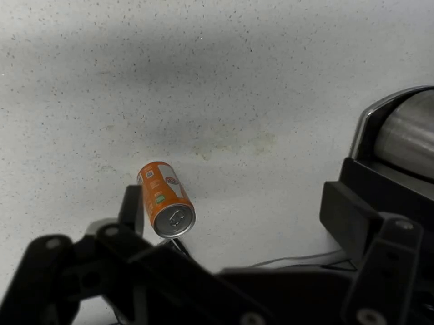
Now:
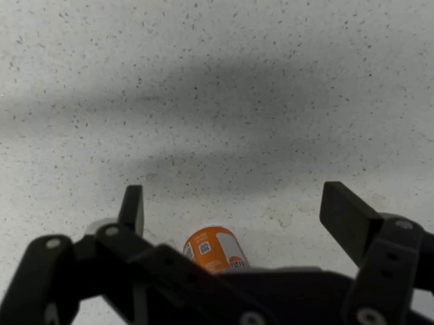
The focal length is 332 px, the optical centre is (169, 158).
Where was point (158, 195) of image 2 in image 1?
[116, 141]
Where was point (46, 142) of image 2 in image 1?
[34, 106]
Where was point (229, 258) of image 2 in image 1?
[165, 178]
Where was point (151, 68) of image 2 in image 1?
[103, 52]
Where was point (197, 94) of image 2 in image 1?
[135, 69]
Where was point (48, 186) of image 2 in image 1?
[38, 138]
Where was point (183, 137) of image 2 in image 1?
[129, 98]
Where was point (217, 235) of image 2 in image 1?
[158, 166]
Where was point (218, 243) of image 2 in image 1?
[159, 171]
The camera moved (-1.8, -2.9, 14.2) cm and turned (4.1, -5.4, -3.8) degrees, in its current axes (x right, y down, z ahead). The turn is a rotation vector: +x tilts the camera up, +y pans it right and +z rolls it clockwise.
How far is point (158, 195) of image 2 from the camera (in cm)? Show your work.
Match in image 1: (116, 141)
Lens distortion: small
With the camera's turn undone = (116, 141) rotated by (-4.1, 5.4, 3.8) degrees = (148, 162)
Shift in y = 162 - 195 = -33 px
Pixels from centre = 162 - 158 = 4 px
Depth = (focal length * move down - pixels from centre * move ahead) / shift = (332 * (-2.9) - 4 * 14.2) / (-33) = (-962.8 - 56.8) / (-33) = -1019.6 / (-33) = 30.9 cm
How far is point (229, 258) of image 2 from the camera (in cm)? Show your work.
Match in image 1: (165, 178)
Lens distortion: small
With the camera's turn undone = (165, 178) rotated by (-4.1, 5.4, 3.8) degrees = (194, 203)
Shift in y = 203 - 258 = -55 px
Pixels from centre = 203 - 158 = 45 px
Depth = (focal length * move down - pixels from centre * move ahead) / shift = (332 * (-2.9) - 45 * 14.2) / (-55) = (-962.8 - 639) / (-55) = -1601.8 / (-55) = 29.1 cm
